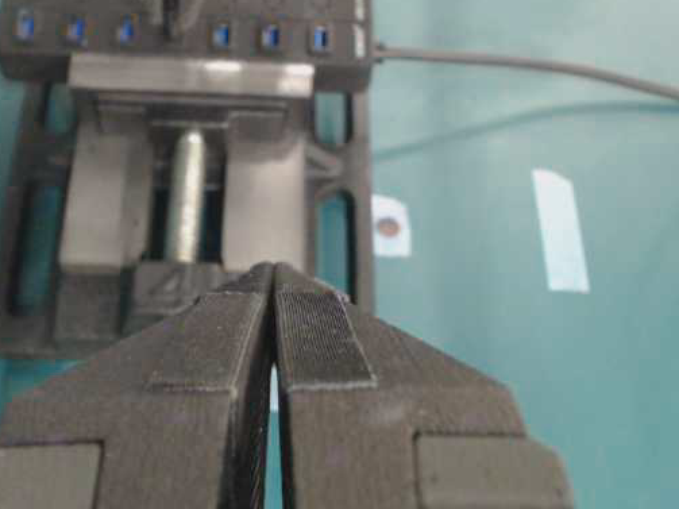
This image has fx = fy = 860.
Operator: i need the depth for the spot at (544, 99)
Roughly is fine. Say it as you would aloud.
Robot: four hundred seventeen millimetres
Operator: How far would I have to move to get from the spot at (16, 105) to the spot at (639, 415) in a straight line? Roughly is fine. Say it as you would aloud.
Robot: three hundred millimetres
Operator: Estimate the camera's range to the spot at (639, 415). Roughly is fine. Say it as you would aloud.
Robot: three hundred forty-eight millimetres
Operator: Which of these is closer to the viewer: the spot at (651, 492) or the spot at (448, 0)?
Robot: the spot at (651, 492)
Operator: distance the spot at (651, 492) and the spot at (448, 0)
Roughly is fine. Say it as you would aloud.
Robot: two hundred fifty-three millimetres
